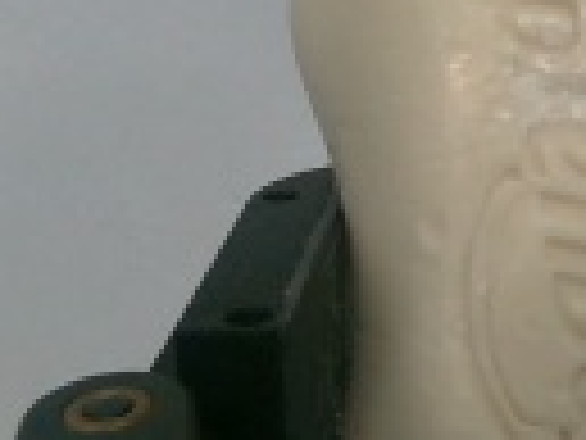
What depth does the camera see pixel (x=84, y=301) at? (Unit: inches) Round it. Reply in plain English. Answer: Relative to the camera, pixel (x=84, y=301) sits at a depth of 7 inches.
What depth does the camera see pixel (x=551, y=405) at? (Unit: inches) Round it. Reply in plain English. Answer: Relative to the camera, pixel (x=551, y=405) sits at a depth of 3 inches.
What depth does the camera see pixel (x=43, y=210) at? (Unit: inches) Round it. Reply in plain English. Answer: Relative to the camera, pixel (x=43, y=210) sits at a depth of 7 inches.
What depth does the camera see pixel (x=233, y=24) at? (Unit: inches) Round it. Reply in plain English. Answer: Relative to the camera, pixel (x=233, y=24) sits at a depth of 7 inches.
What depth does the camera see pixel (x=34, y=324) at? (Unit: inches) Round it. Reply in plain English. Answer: Relative to the camera, pixel (x=34, y=324) sits at a depth of 7 inches.
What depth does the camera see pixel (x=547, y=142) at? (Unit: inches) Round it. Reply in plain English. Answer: Relative to the camera, pixel (x=547, y=142) sits at a depth of 3 inches.
